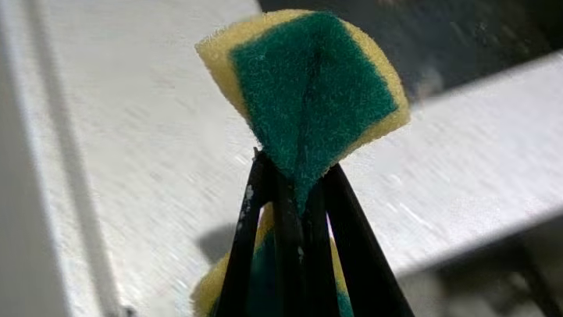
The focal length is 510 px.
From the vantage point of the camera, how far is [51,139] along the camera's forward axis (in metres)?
0.263

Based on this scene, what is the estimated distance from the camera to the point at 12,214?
213mm

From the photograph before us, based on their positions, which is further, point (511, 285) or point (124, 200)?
point (511, 285)

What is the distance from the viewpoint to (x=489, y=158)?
1.002 ft

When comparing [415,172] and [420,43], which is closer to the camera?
[415,172]

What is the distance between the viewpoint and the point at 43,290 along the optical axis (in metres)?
0.216

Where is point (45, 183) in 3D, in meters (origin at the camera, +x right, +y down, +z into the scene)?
(-0.123, 0.013, 0.256)

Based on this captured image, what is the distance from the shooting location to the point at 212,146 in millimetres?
304

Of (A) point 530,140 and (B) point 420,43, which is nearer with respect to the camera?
(A) point 530,140

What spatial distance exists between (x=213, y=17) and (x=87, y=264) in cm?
18.4

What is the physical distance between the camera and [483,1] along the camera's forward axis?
64.6cm

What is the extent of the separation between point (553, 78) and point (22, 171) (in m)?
0.317

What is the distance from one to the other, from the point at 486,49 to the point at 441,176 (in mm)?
373

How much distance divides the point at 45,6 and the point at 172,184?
0.526ft

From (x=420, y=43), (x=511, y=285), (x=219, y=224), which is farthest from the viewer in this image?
(x=511, y=285)

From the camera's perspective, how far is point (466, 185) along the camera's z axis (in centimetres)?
29.7

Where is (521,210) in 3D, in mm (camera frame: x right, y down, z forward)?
(133, 29, 291)

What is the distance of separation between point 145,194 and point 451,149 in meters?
0.181

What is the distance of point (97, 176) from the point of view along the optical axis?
0.290m

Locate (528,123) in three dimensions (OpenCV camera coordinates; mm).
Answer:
(148, -21, 317)

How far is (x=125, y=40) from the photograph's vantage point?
0.332 meters

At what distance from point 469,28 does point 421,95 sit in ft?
0.382

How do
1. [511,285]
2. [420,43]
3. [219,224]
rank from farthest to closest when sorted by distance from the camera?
[511,285], [420,43], [219,224]
